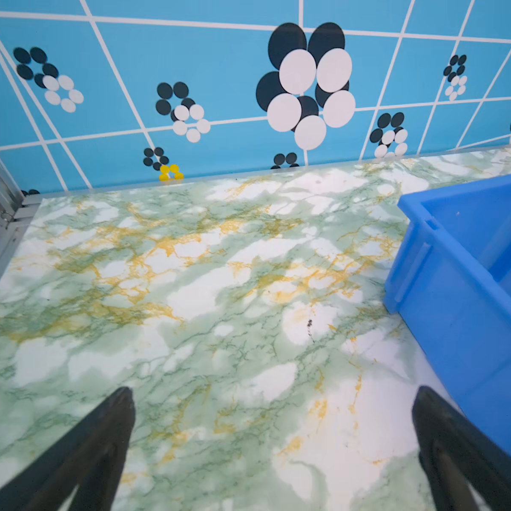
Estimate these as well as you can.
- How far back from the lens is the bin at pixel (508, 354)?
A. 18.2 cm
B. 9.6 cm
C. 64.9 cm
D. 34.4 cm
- A. 18.2 cm
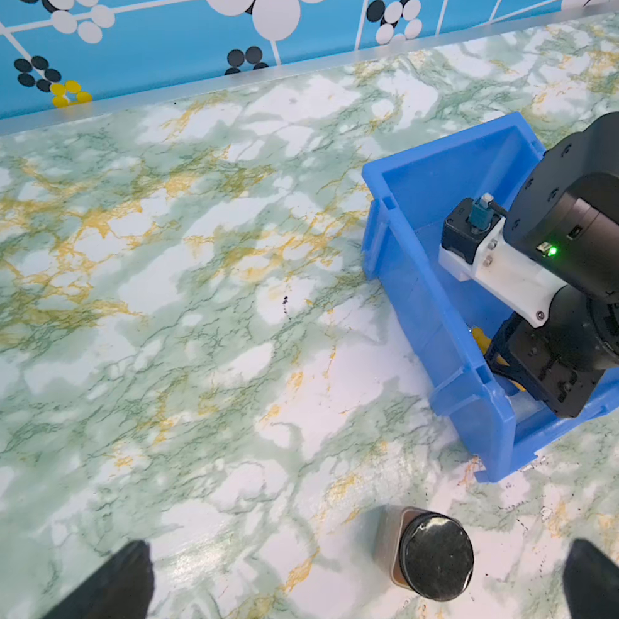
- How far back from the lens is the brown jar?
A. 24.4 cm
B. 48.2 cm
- A. 24.4 cm
